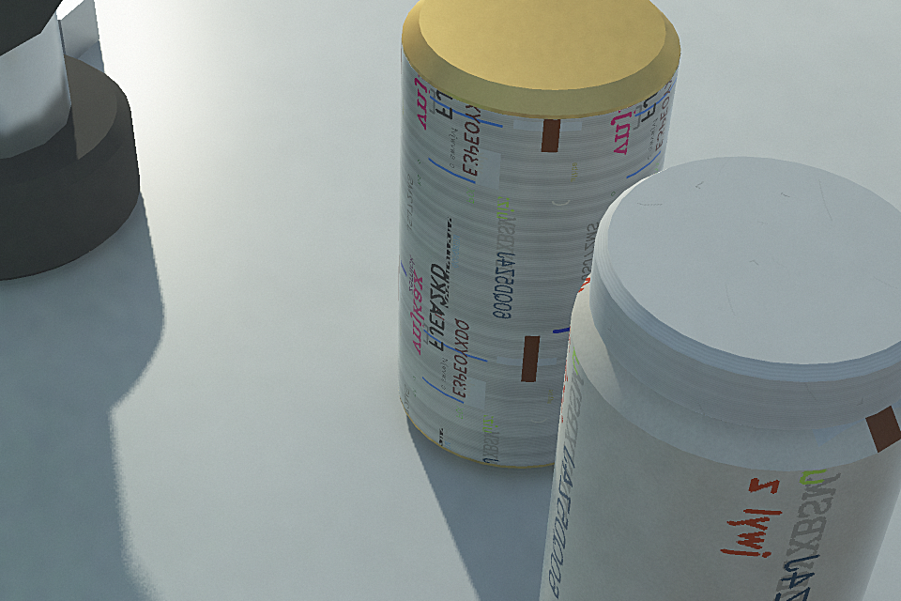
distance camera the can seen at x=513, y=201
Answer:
340 mm
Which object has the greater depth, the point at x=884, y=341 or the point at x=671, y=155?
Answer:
the point at x=671, y=155
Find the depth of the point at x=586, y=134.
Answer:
329 mm
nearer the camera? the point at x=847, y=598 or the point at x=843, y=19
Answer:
the point at x=847, y=598
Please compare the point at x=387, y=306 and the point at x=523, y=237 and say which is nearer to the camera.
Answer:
the point at x=523, y=237
